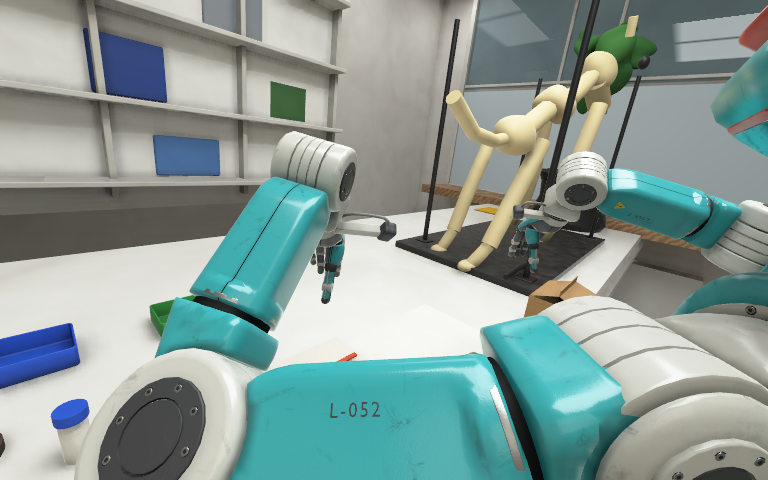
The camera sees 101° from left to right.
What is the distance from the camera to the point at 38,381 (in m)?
0.470

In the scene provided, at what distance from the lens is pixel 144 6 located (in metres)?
1.177

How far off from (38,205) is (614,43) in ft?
9.066

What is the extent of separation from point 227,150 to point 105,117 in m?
0.495

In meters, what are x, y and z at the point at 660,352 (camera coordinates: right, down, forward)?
(0.111, 0.045, 0.126)

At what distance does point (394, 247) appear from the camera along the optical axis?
1.287 meters

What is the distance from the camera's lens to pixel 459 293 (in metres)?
0.927

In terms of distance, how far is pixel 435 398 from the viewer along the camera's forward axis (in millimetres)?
141

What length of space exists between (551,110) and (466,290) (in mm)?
766

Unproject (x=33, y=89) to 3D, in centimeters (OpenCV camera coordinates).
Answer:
(-115.3, -49.5, 103.9)

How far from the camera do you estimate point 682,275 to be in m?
2.308

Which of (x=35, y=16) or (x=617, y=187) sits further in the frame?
(x=35, y=16)

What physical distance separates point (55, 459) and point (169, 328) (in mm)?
374

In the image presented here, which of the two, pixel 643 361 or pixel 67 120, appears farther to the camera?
pixel 67 120

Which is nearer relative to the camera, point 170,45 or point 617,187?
point 617,187

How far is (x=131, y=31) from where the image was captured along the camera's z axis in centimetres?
127.1

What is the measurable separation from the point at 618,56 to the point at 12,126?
2.715 meters

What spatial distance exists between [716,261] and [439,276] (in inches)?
27.68

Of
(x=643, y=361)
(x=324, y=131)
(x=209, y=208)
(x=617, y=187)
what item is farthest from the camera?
(x=209, y=208)

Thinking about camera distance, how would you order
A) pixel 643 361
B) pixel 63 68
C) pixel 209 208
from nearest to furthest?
pixel 643 361 < pixel 63 68 < pixel 209 208

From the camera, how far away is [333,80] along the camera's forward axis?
6.381ft

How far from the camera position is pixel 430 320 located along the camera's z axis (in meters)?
0.755

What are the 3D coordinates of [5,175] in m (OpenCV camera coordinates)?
(-1.360, -0.232, 1.135)
